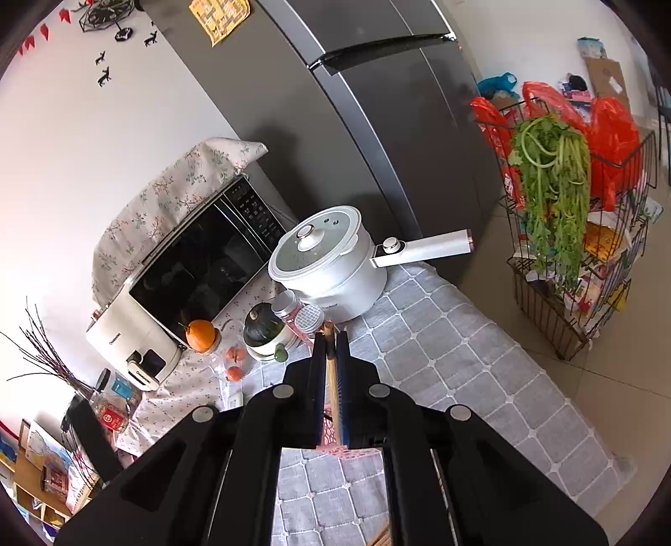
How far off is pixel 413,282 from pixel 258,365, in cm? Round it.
44 cm
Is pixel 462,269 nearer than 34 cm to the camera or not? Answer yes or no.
No
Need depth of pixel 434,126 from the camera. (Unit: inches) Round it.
24 in
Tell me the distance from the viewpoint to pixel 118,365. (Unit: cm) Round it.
57 cm
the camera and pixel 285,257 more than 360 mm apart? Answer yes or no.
Yes
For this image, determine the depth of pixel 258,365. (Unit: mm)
634 mm
